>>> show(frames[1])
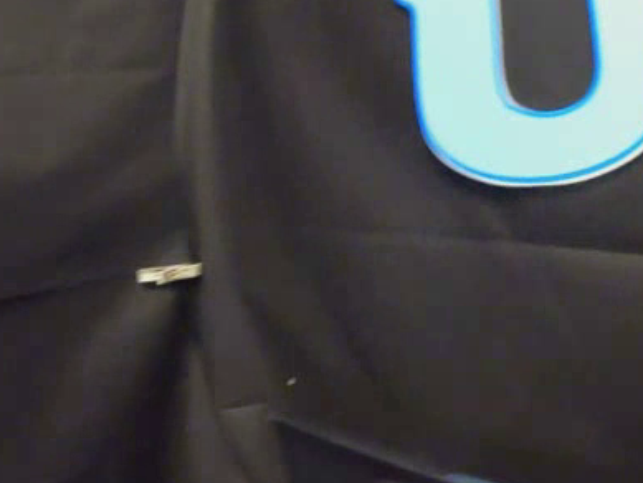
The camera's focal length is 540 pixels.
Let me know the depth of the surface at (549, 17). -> 0.460 m.
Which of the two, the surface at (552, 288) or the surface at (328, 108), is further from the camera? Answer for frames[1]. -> The surface at (328, 108).
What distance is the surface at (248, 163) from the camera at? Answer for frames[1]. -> 0.850 m.
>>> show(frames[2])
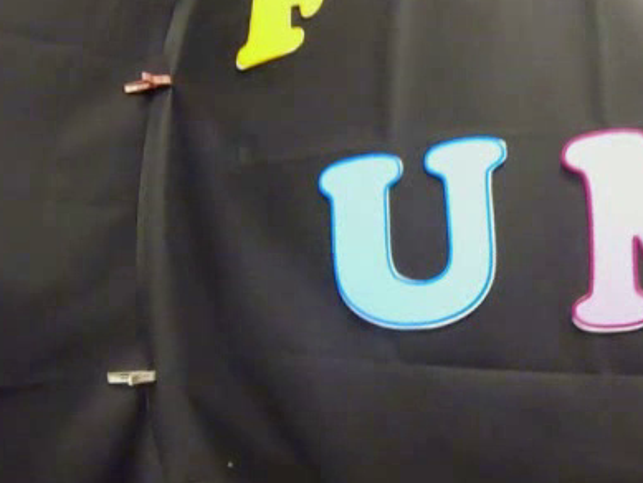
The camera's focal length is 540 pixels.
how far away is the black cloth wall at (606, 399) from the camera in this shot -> 0.625 m.
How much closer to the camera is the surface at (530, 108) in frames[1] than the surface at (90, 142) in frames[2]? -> 0.651 m.
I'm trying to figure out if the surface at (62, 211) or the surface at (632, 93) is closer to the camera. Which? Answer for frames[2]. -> The surface at (632, 93).
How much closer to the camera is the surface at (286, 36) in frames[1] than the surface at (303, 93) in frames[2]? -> 0.241 m.
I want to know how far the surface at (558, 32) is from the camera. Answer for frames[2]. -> 0.723 m.
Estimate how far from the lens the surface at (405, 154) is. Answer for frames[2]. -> 0.853 m.
